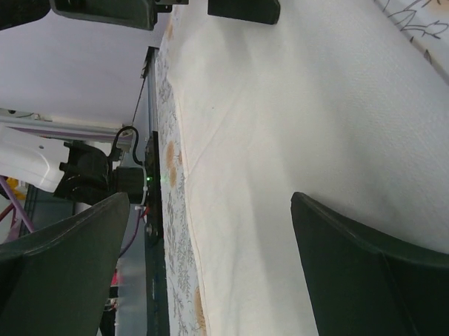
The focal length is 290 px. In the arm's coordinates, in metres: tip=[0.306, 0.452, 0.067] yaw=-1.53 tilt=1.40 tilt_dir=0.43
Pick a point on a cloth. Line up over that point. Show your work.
Cloth: pixel (321, 104)
Going straight down, the gripper lands at: (288, 204)
Offset right in the image ≈ 0.034 m
Offset up in the image ≈ 0.049 m
Image right, in the arm's axes = (cos(yaw), sin(yaw)) = (cos(-1.53), sin(-1.53)) = (0.041, -0.999)
Image up, in the arm's axes = (-sin(yaw), cos(yaw)) = (0.999, 0.041)
Move = offset right × image right + offset up × image up = 0.034 × (0.041, -0.999) + 0.049 × (0.999, 0.041) = (0.050, -0.032) m
New position = tip + move = (0.306, 0.452) + (0.050, -0.032) = (0.356, 0.420) m
Distance to move = √(0.050² + (-0.032)²) = 0.059 m
Lined up to begin with (within 0.02 m)? 0.059 ≥ 0.02, so no
